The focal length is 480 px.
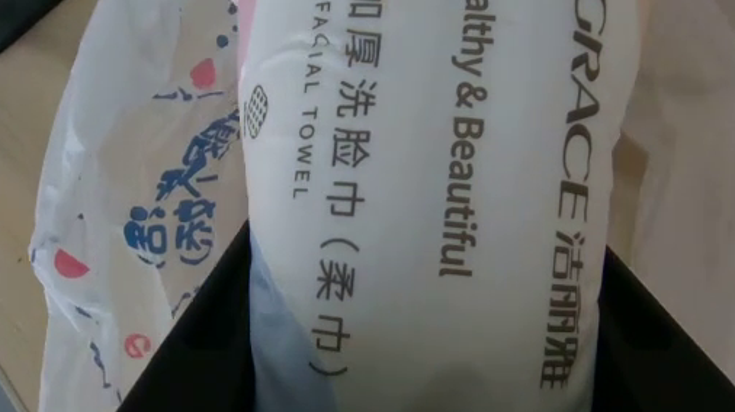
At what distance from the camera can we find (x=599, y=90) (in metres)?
0.082

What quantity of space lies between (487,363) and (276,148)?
0.052 meters

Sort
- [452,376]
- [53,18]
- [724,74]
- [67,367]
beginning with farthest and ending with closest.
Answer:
1. [53,18]
2. [724,74]
3. [67,367]
4. [452,376]

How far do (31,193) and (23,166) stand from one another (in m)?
0.044

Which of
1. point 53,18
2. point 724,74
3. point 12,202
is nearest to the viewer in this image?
point 724,74

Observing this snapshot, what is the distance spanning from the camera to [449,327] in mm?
76

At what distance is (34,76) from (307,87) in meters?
0.561

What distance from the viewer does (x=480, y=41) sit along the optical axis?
80 mm

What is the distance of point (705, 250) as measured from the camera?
20.9 centimetres

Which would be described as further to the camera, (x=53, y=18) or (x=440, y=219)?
(x=53, y=18)

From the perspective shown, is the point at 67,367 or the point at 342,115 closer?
the point at 342,115

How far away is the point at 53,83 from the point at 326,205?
0.527 meters

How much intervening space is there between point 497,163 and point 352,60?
0.101 feet

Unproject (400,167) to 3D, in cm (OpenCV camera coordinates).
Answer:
(0.6, -0.7, 8.2)

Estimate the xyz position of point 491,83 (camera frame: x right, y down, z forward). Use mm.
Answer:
(21, -21, 80)

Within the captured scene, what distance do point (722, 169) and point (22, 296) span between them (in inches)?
16.74

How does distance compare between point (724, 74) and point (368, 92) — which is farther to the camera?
point (724, 74)

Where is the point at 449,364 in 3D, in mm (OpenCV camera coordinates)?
(13, 26, 76)

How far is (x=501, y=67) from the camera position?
0.080m

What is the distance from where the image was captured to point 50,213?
0.161 m

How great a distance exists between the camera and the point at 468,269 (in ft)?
0.252

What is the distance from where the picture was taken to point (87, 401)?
0.482ft

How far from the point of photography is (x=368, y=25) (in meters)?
0.082
